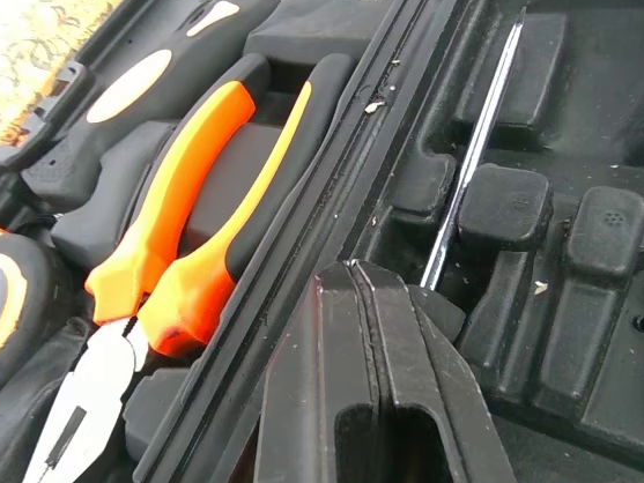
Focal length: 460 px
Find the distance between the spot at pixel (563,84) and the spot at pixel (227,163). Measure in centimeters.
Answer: Best guess: 9.8 centimeters.
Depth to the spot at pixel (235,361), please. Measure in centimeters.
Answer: I'd estimate 9.5 centimeters.
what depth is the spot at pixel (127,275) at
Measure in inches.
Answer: Approximately 4.6 inches.
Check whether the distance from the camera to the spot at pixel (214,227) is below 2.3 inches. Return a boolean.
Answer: False
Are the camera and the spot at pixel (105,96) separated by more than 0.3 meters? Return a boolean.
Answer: False
